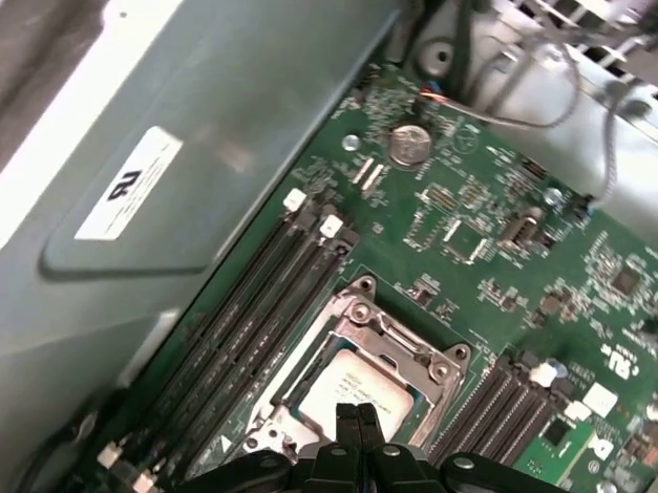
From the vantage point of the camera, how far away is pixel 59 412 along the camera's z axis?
159mm

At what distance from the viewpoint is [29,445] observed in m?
0.153

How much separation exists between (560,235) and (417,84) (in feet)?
0.333

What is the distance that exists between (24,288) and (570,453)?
0.641 ft

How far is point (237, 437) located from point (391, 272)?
0.110 m

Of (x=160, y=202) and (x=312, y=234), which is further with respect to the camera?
(x=312, y=234)

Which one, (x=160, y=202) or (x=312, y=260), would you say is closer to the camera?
(x=160, y=202)

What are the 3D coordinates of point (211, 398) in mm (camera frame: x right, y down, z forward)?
(-56, 72, 195)

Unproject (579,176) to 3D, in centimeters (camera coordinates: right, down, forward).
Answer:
(13.0, -3.6, 21.5)

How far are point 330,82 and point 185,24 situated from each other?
0.113 meters

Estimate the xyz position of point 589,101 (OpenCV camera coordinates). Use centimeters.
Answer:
(13.7, -7.6, 21.7)

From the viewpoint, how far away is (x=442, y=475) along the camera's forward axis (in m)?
0.101

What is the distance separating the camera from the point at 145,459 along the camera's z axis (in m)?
0.189

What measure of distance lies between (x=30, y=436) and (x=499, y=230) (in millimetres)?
213

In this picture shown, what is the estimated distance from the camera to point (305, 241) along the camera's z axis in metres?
0.198

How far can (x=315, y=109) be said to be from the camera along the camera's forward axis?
18.9 cm

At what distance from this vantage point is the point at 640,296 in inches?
7.76

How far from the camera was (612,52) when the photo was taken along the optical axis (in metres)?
0.197

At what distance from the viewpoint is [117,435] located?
0.657 feet

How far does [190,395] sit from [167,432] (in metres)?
0.023

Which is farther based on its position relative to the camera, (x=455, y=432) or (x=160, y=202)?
(x=455, y=432)
